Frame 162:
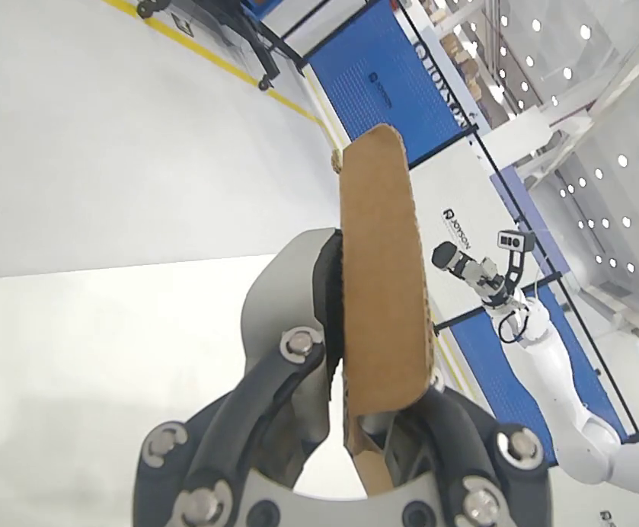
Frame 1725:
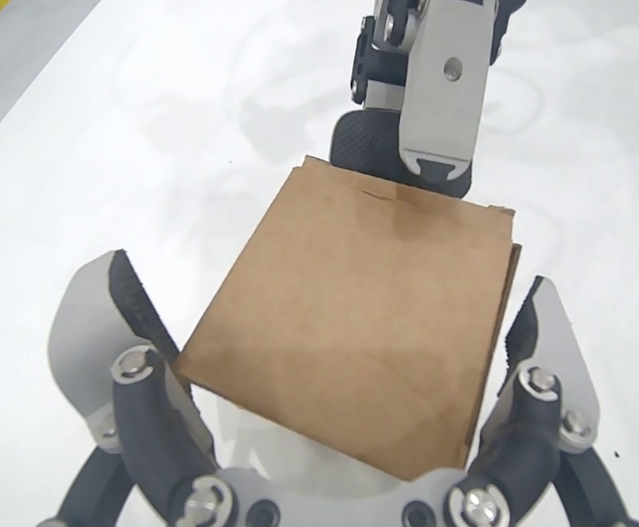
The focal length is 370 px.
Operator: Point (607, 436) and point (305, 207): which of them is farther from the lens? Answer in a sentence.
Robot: Point (607, 436) is more distant.
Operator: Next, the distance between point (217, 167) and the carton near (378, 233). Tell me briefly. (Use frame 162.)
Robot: Best guess: 1.73 meters.
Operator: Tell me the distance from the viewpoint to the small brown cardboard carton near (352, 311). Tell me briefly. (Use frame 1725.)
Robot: About 0.10 meters from the camera.
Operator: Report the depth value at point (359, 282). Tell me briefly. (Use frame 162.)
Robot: Around 0.10 meters.
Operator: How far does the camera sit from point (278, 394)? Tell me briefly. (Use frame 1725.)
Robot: About 0.10 meters.
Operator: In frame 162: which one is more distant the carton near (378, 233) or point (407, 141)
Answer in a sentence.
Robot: Point (407, 141) is deeper.
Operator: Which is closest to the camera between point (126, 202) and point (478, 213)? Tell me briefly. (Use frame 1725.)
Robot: Point (478, 213), it seems.
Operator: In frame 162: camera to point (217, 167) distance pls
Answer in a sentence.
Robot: It's about 1.71 meters away.
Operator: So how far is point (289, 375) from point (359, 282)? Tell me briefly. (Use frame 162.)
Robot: Looks like 0.03 meters.
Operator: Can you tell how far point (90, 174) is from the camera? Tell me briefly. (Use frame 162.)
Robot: 1.12 meters or so.
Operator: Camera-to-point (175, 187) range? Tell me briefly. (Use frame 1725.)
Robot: Maybe 0.23 meters.
